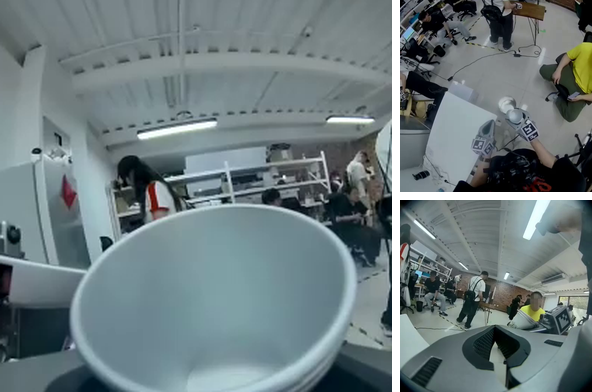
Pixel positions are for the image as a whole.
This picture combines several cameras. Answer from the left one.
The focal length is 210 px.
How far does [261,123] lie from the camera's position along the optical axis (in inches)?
163.77

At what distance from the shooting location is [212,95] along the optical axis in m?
3.237

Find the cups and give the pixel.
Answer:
[213, 300]

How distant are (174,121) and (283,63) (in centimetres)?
212.6

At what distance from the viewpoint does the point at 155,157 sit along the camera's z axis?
432.9 cm

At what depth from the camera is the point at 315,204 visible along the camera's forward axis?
3.646 metres

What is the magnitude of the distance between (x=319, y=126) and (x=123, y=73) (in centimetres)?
411.1

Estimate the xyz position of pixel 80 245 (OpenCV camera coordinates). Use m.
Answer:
(-0.681, 0.268, 1.157)

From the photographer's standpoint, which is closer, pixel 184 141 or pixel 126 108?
pixel 126 108

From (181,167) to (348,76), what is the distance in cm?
370.0

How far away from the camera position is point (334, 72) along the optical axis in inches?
93.49

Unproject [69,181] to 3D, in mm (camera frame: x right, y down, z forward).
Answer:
(-727, -102, 1165)

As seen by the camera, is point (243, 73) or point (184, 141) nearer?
point (243, 73)

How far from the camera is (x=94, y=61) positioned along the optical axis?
2.087m

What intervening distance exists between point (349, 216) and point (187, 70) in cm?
282.6

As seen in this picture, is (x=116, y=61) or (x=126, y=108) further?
(x=126, y=108)

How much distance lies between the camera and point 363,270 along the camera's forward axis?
7.305 feet

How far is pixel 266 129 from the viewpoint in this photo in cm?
426.5
